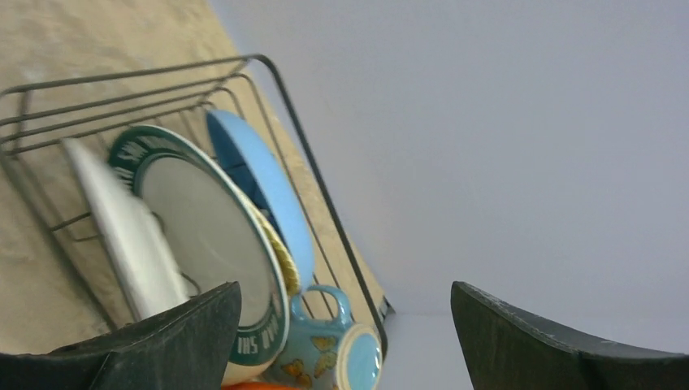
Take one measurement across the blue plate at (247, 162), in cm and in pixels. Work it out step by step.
True size ≈ 15.4 cm
Edges: (214, 110), (314, 264)
Size in the image = √((314 - 214)² + (264 - 110)²) = 184 px
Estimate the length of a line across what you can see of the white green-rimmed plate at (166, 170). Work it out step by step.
True size ≈ 18.6 cm
Edges: (148, 125), (272, 361)
Size in the image = √((272 - 148)² + (361 - 125)²) = 267 px
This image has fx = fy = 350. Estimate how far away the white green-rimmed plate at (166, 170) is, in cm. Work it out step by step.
Depth = focal length · true size / size in the image = 350 · 18.6 / 267 = 24.4 cm
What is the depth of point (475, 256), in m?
0.579
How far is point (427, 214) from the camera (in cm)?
56.3
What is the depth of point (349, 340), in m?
0.372
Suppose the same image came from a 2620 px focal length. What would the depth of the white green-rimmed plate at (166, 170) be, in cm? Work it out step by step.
Depth = focal length · true size / size in the image = 2620 · 18.6 / 267 = 182.5 cm
